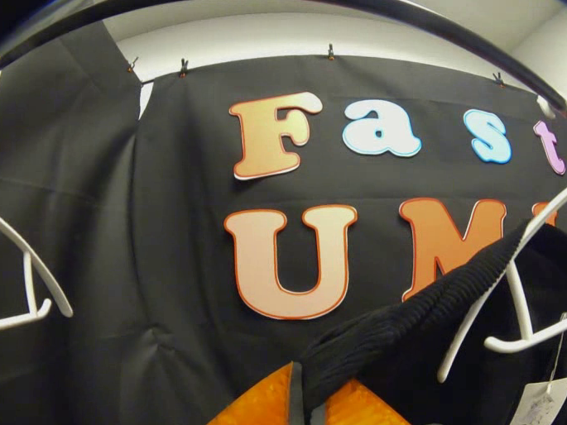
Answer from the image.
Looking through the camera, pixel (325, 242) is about 58.9 cm away.
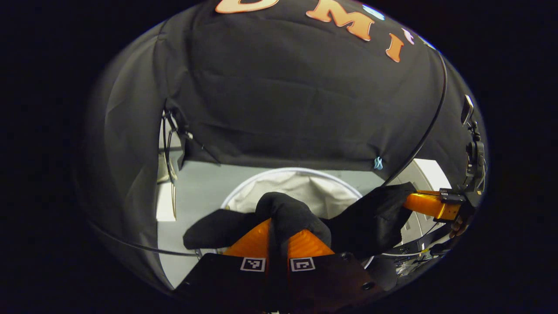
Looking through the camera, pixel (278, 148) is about 88.7 cm away.
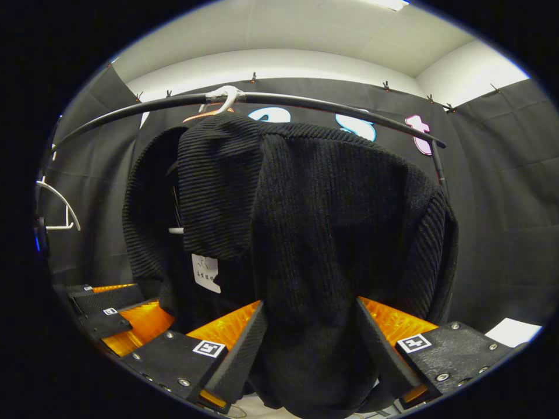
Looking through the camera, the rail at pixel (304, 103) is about 21.8 cm away.
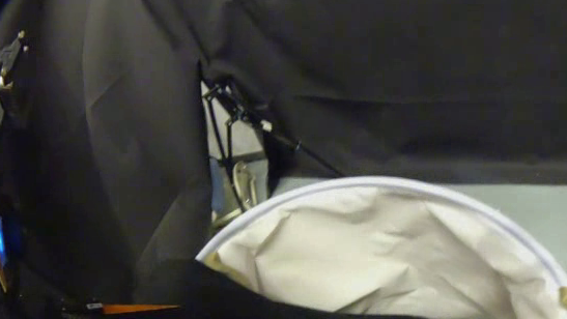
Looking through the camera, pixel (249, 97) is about 98.2 cm away.
